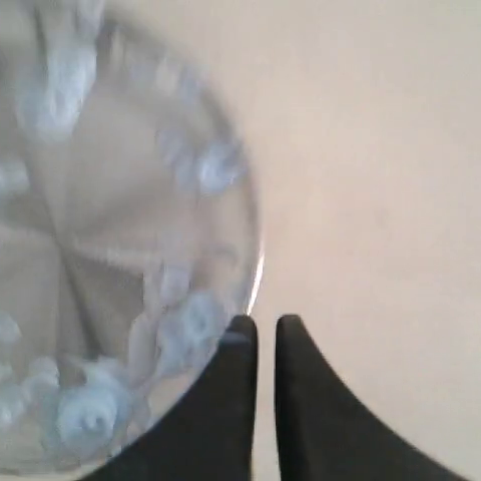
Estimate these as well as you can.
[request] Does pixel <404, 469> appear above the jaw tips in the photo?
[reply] no
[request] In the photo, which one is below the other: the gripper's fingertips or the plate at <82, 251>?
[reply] the gripper's fingertips
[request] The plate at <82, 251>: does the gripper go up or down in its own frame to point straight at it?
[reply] down
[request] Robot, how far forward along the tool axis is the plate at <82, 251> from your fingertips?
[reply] 12.7 cm
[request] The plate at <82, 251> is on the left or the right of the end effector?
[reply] left
